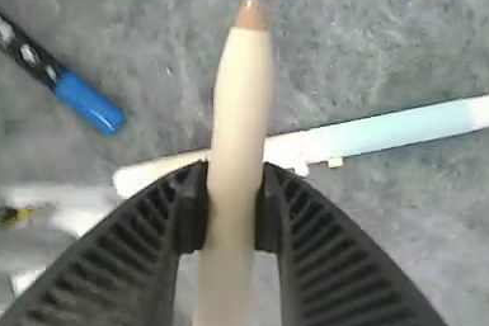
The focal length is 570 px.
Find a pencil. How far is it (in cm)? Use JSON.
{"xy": [243, 86], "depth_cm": 12.0}
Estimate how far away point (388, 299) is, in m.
0.091
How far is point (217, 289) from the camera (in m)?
0.129
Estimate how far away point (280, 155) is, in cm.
20.5
